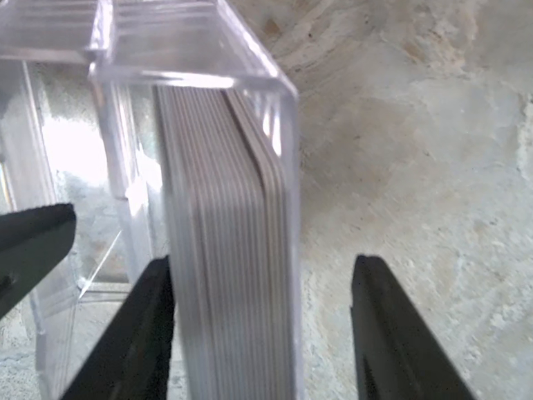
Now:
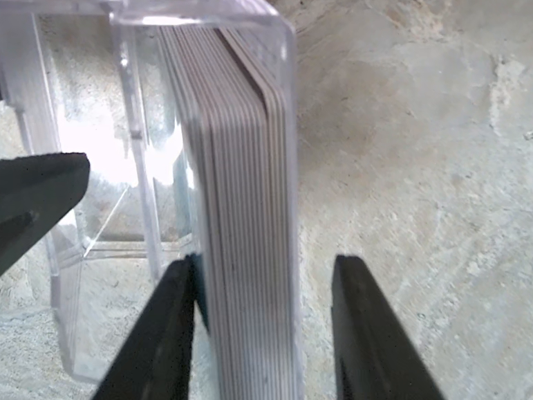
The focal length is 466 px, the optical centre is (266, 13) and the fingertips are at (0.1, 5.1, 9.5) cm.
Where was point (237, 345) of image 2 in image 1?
out of view
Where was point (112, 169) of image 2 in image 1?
[108, 205]
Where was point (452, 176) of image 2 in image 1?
[475, 222]
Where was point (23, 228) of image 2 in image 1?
[1, 291]
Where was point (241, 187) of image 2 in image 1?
[236, 272]
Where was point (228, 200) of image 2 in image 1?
[221, 286]
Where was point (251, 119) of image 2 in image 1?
[247, 198]
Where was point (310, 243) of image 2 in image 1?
[320, 289]
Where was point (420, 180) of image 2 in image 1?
[440, 225]
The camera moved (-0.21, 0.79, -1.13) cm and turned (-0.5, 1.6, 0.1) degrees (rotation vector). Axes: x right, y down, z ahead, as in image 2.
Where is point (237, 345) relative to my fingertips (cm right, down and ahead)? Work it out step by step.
Same point in image 1: out of view, so can't triangulate
Depth by eye ~ 8.9 cm
Right of the camera ~ -0.5 cm
Down from the camera ~ 5.9 cm
From the fingertips = (right, down, depth) - fingertips = (-0.5, 5.9, 8.9) - (0.1, 5.1, 9.5) = (-0.6, 0.8, -0.6) cm
Would the fingertips close on that exact spot? yes
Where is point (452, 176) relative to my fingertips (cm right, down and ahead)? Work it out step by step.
Same point in image 1: (475, 222)
Lens distortion: small
Without the rotation = (475, 222) rotated by (0.5, -1.6, -0.1) degrees = (459, 214)
Parallax in y = 214 - 176 = 38 px
Pixels from centre = 214 - 13 = 201 px
Depth = (focal length * move down - pixels from centre * move ahead) / parallax = (466 * 0.79 - 201 * (-1.13)) / 38 = (368.14 - (-227.13)) / 38 = 595.27 / 38 = 15.7 cm
Right of the camera ~ 6.3 cm
Down from the camera ~ 5.1 cm
From the fingertips = (right, down, depth) - fingertips = (6.3, 5.1, 15.7) - (0.1, 5.1, 9.5) = (6.2, 0.0, 6.2) cm
Would the fingertips close on that exact spot? no
